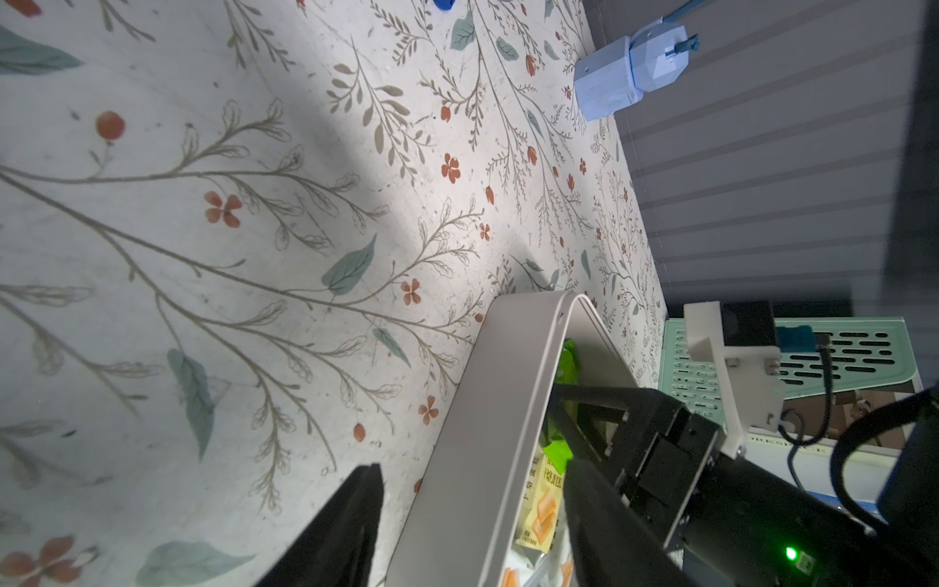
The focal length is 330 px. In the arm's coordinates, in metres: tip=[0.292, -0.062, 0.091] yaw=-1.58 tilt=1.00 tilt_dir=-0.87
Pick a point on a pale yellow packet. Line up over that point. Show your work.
Pale yellow packet: pixel (543, 496)
Spot straight below the gripper: (337, 431)
Gap right in the image ≈ 0.145 m
Gap up in the image ≈ -0.068 m
Image right, in the arm's axes = (cos(yaw), sin(yaw)) = (cos(-1.58), sin(-1.58)) = (-0.009, -1.000)
Image up, in the arm's axes = (-sin(yaw), cos(yaw)) = (1.000, -0.009)
Move = gap right × image right + gap up × image up = 0.145 × (-0.009, -1.000) + (-0.068) × (1.000, -0.009) = (-0.069, -0.144) m
Goal = tip + move = (0.292, -0.062) + (-0.069, -0.144) = (0.223, -0.206) m
Distance to move = √((-0.069)² + (-0.144)²) = 0.160 m
Already lined up (within 0.02 m)? 0.160 ≥ 0.02, so no
